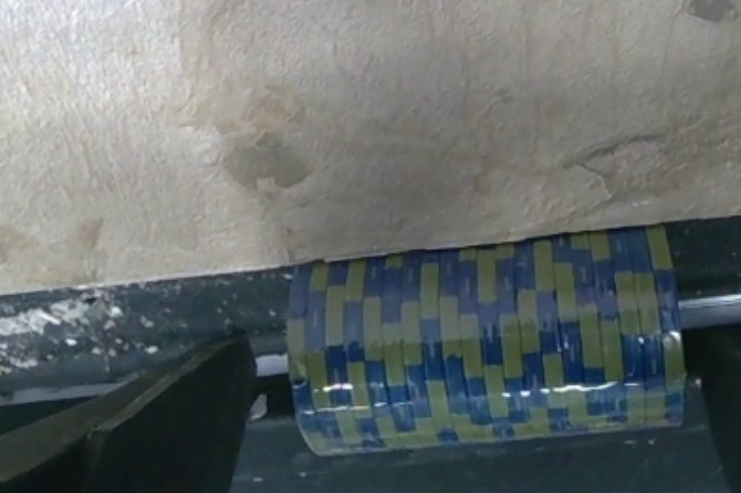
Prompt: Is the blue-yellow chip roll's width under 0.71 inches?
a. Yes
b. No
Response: b

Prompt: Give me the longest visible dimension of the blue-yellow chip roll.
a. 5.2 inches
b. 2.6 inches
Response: b

